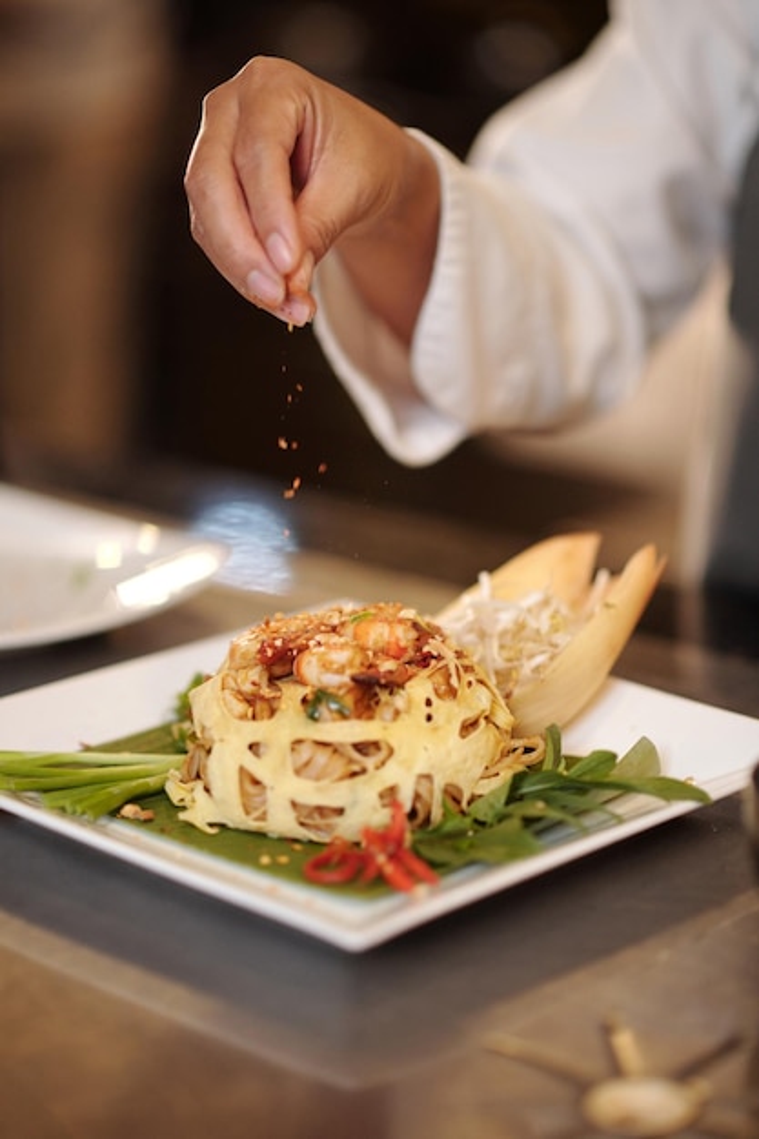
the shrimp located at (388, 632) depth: 917mm
